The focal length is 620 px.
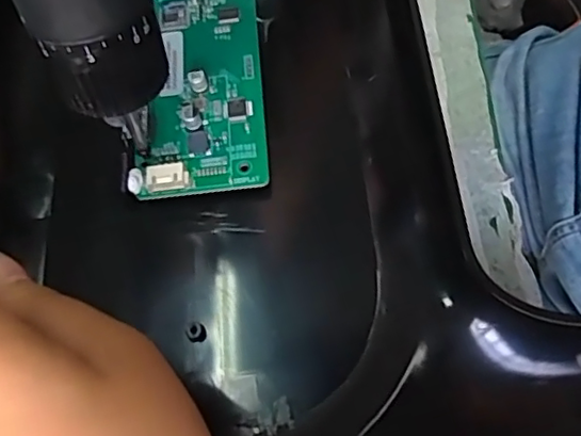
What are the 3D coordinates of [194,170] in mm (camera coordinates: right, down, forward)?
(-34, -17, 216)

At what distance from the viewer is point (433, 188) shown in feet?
0.67

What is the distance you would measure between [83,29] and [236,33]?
0.318 feet

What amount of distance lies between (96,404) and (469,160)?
15.6cm

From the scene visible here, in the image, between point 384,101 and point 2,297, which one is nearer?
point 2,297

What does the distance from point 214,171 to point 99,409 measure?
107mm

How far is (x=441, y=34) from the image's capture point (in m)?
0.25

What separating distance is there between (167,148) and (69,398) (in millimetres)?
115

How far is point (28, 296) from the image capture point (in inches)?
6.15

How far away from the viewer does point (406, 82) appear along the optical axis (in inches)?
8.87

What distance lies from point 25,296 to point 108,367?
37 millimetres

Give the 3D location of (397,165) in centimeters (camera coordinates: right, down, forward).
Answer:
(3.7, -1.9, 21.8)

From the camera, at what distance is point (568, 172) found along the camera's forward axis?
0.41 m

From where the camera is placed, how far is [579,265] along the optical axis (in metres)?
0.39

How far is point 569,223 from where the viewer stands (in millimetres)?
394

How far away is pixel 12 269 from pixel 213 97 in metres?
0.10

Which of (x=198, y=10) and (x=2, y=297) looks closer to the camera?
(x=2, y=297)

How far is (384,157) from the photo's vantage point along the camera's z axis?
22.2cm

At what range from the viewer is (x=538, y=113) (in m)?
0.43

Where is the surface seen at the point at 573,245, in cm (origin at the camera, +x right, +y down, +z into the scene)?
(17.3, 1.5, 39.3)
